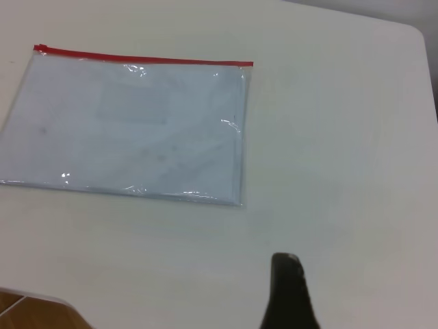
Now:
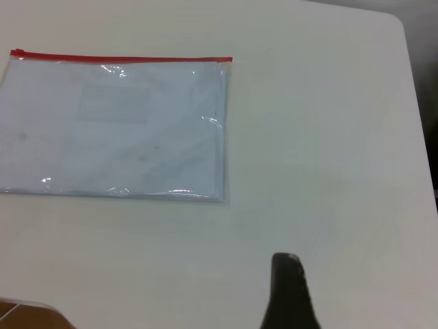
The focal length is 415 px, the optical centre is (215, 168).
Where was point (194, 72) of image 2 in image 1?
[214, 75]
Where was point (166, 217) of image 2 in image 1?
[182, 218]
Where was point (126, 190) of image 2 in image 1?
[144, 189]
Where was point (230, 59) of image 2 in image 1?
[251, 63]
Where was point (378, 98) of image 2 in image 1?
[398, 109]
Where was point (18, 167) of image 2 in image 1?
[37, 161]
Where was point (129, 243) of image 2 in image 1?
[143, 242]
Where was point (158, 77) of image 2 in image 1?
[178, 78]
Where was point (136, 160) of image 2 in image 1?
[154, 159]
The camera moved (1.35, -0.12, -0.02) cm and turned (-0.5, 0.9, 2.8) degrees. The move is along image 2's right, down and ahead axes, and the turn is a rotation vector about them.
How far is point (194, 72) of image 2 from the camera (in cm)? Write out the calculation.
Same point in image 1: (214, 75)
Lens distortion: small
Corrected for the turn = (214, 75) rotated by (0.5, -0.9, -2.8) degrees = (203, 71)
Shift in x = 203 - 194 = 9 px, too small to triangulate
Estimated depth ≈ 60.6 cm
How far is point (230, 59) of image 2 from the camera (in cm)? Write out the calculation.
Same point in image 1: (251, 63)
Lens distortion: small
Corrected for the turn = (251, 63) rotated by (0.5, -0.9, -2.8) degrees = (239, 58)
Shift in x = 239 - 230 = 9 px, too small to triangulate
Estimated depth ≈ 62.3 cm
